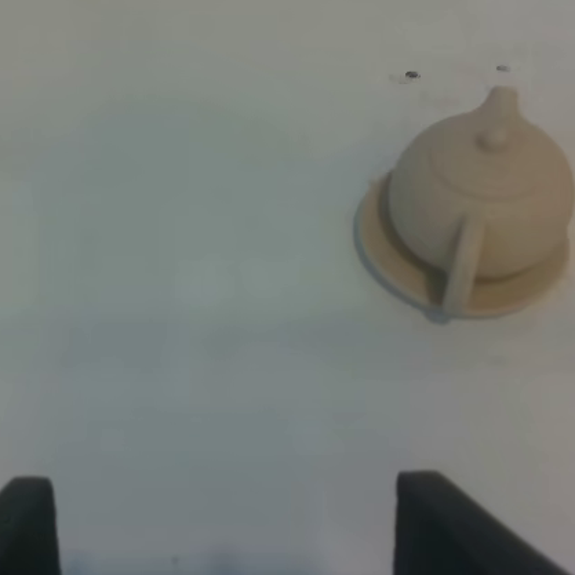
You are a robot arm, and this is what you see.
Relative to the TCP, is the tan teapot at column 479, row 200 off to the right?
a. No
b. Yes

b. Yes

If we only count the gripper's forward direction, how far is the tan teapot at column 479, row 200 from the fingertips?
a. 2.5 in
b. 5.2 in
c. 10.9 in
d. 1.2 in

c. 10.9 in

